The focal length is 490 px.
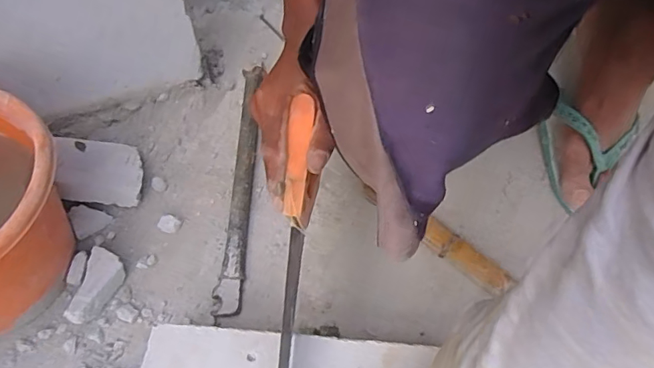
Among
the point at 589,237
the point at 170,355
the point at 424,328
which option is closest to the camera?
the point at 589,237

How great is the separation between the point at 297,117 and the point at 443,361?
209 millimetres

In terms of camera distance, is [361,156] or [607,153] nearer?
[361,156]

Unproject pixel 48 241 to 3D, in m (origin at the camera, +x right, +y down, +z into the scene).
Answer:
(-0.307, 0.063, 0.543)

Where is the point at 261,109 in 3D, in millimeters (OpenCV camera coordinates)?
(-52, -59, 393)

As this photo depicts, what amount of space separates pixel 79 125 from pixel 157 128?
97 millimetres

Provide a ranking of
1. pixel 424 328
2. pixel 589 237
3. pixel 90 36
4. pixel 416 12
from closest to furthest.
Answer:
1. pixel 589 237
2. pixel 416 12
3. pixel 424 328
4. pixel 90 36

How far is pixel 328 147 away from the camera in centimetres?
38.9

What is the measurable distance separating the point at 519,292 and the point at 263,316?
1.052ft

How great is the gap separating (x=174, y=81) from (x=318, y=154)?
34.1 centimetres

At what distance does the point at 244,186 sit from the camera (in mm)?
585

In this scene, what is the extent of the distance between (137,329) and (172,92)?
305 mm

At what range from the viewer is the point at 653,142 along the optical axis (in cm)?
20.1

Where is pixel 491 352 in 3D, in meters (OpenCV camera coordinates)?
(0.090, 0.093, 0.271)

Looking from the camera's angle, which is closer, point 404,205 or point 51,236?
point 404,205

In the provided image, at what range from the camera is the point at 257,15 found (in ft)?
2.553

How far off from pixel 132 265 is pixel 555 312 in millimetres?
459

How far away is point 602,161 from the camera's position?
55.2 centimetres

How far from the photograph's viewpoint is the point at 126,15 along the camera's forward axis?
56.6cm

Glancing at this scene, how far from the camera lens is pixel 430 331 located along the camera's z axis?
50.4 cm

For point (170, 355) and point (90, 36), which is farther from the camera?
point (90, 36)

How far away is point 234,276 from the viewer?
0.531 meters

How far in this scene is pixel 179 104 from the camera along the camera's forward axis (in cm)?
65.7
